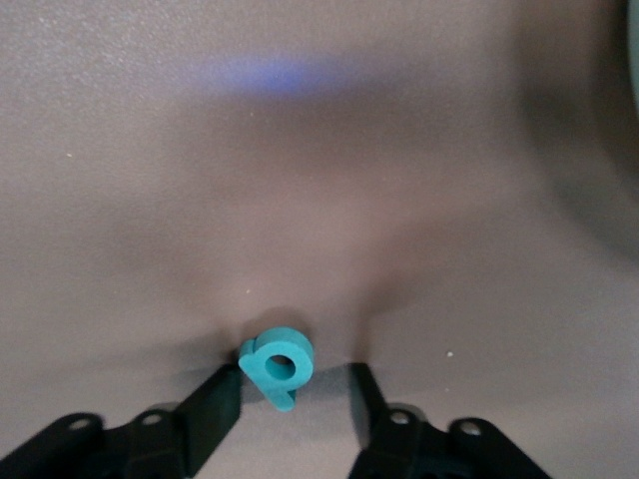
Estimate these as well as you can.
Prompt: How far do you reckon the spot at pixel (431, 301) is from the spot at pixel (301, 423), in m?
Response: 0.076 metres

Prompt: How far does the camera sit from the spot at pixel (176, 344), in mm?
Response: 142 millimetres

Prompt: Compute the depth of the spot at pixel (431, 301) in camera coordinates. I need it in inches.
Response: 5.5 inches

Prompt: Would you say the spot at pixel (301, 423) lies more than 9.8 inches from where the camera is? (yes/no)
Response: No

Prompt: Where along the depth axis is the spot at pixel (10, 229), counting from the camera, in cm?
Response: 12.2 centimetres

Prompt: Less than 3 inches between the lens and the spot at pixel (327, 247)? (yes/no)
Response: No

